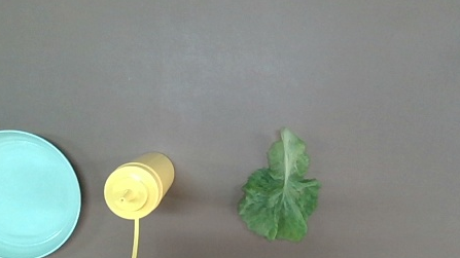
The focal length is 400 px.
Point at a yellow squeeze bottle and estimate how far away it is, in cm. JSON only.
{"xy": [137, 186], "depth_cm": 43.6}
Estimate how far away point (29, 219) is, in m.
0.607
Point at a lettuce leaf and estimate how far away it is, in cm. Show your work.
Position in the image: (277, 206)
Edge pixels: (258, 234), (309, 158)
Size in pixels = sqrt((309 - 258)^2 + (234 - 158)^2) = 92 px
Actual size: about 13.9 cm
Distance from the camera = focal length * actual size / size in pixels = 400 * 13.9 / 92 = 60.4 cm
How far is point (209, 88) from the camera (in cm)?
58.9
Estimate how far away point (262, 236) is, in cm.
61.9
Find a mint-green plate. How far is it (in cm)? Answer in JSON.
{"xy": [13, 193], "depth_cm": 60.1}
